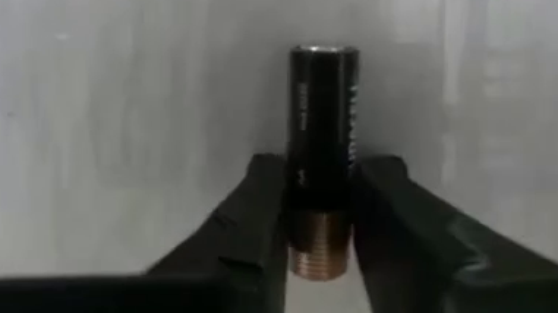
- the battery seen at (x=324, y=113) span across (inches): 0.5
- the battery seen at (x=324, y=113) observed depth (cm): 9.5
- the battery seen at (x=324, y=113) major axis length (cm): 4.8
